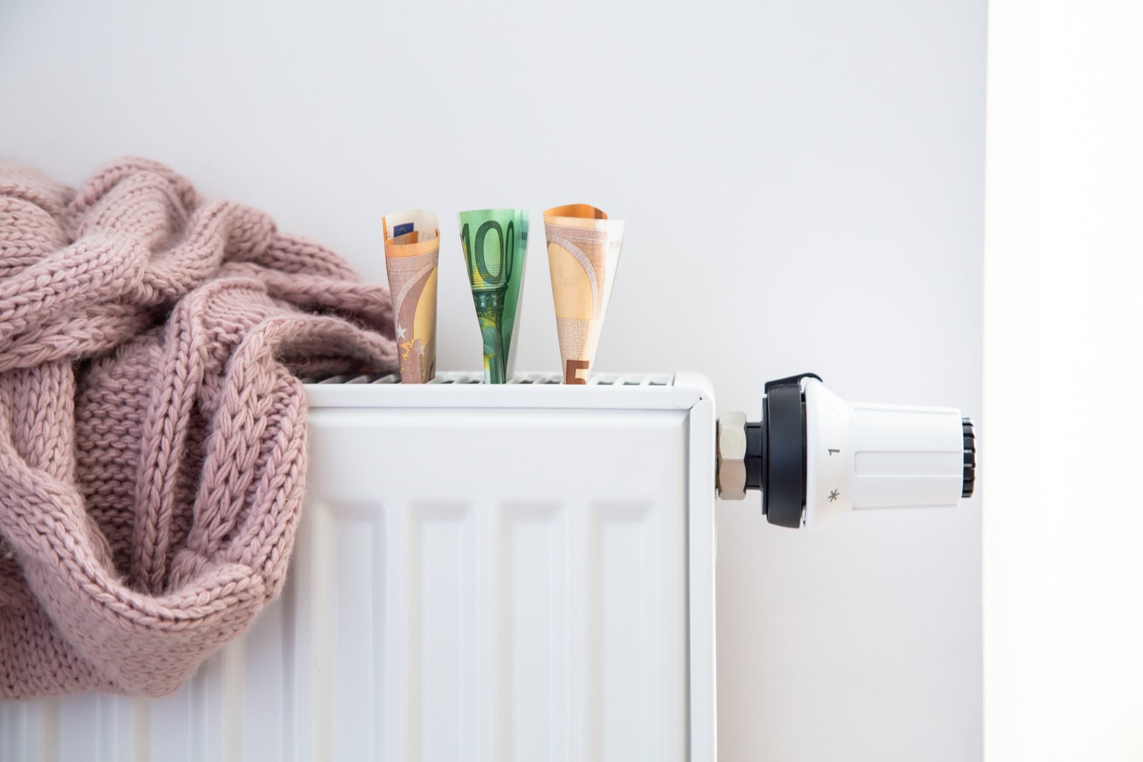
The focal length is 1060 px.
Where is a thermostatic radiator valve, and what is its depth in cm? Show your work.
Location: (841, 453)
Opposite edges: (718, 451), (974, 458)
Size in the image = sqrt((974 - 718)^2 + (458 - 451)^2) = 256 px
Physical size ≈ 9.2 cm
Depth = focal length * physical size / size in the image = 1060 * 9.2 / 256 = 38.1 cm
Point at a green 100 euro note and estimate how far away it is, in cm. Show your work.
Location: (496, 280)
Opposite edges: (494, 209), (498, 383)
Size in the image = sqrt((498 - 494)^2 + (383 - 209)^2) = 174 px
Physical size ≈ 6.8 cm
Depth = focal length * physical size / size in the image = 1060 * 6.8 / 174 = 41.4 cm
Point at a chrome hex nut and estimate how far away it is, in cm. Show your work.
Location: (731, 456)
Opposite edges: (731, 413), (731, 499)
Size in the image = 499 - 413 = 86 px
Physical size ≈ 3.2 cm
Depth = focal length * physical size / size in the image = 1060 * 3.2 / 86 = 39.4 cm
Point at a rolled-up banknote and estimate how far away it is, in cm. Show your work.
Location: (581, 279)
Opposite edges: (579, 382), (583, 203)
Size in the image = sqrt((583 - 579)^2 + (382 - 203)^2) = 179 px
Physical size ≈ 6.8 cm
Depth = focal length * physical size / size in the image = 1060 * 6.8 / 179 = 40.3 cm
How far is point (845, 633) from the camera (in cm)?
50.7
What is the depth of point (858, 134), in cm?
49.5
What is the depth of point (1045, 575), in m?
0.514
